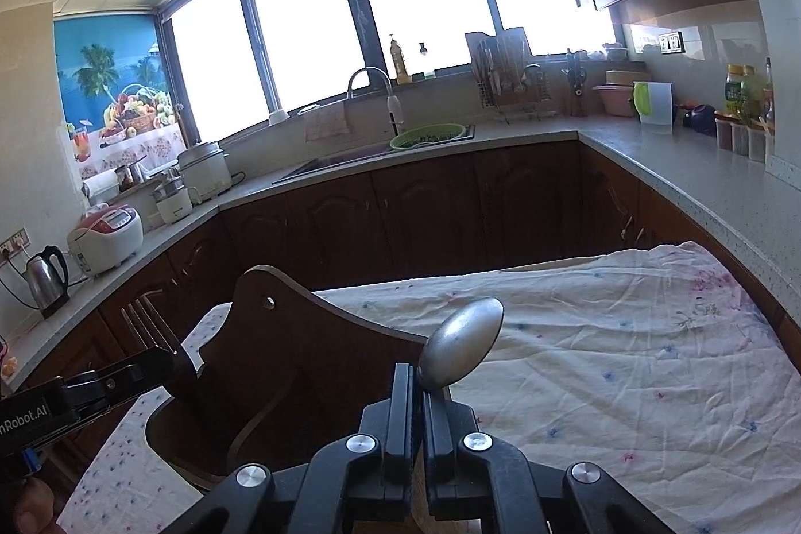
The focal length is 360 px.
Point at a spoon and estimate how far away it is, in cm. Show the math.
Position in the image: (463, 340)
Edge pixels: (419, 384), (500, 303)
Span in the image = √((500 - 419)² + (384 - 303)²) = 115 px
Physical span ≈ 3.6 cm
Distance from the camera = focal length · physical span / span in the image = 360 · 3.6 / 115 = 11.3 cm
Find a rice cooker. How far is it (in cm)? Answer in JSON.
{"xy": [201, 163], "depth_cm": 149.1}
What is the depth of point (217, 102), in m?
1.79
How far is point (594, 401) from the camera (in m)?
0.24
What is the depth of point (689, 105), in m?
0.81
